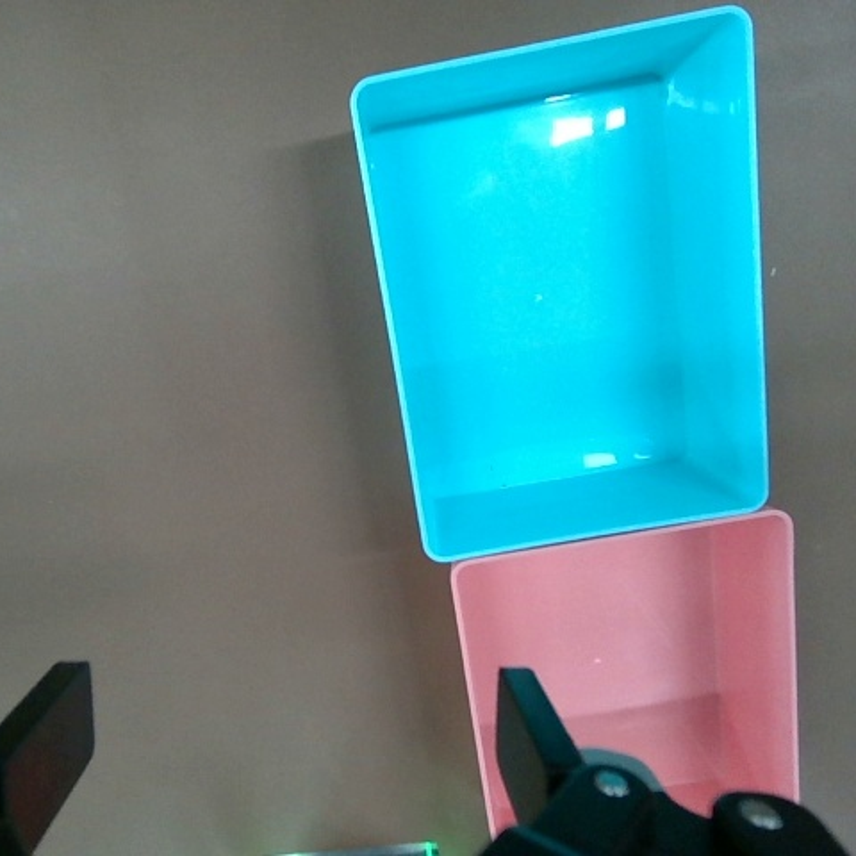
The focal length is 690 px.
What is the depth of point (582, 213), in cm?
52.0
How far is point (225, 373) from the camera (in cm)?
55.5
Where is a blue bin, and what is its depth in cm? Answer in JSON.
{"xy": [557, 268], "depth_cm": 53.1}
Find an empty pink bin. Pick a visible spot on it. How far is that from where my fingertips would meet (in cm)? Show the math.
Where the fingertips would meet: at (301, 682), depth ≈ 16.4 cm
Empty pink bin: at (628, 644), depth ≈ 60.5 cm
Forward = object depth - fingertip depth = 60.5 - 16.4 = 44.1 cm
Right of the fingertips ≈ 25.9 cm
Down from the fingertips ≈ 12.9 cm
Total distance = √(forward² + right² + down²) = √(44.1² + 25.9² + 12.9²) = 52.7 cm
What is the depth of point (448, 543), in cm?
50.1
